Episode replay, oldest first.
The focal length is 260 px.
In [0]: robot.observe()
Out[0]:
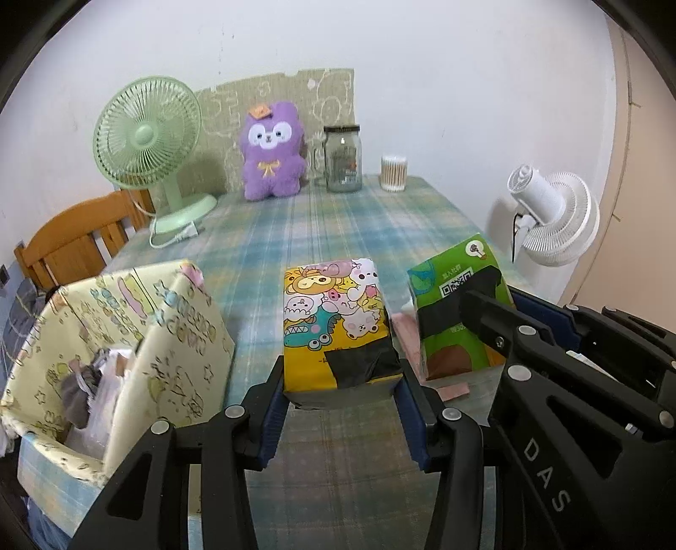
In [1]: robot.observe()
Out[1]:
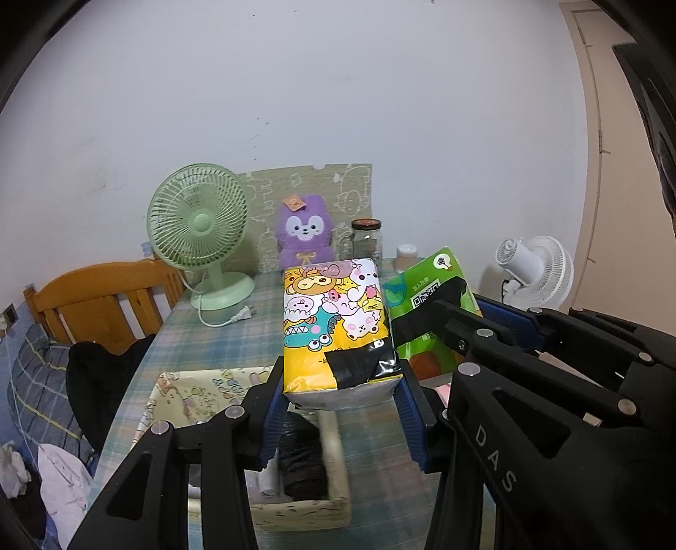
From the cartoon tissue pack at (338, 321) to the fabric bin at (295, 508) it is 13.6 cm.
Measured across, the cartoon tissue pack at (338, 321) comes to 4.7 cm.
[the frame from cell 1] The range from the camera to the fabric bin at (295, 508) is 13.1 cm.
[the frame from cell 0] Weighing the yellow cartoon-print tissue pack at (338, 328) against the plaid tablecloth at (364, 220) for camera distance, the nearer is the yellow cartoon-print tissue pack.
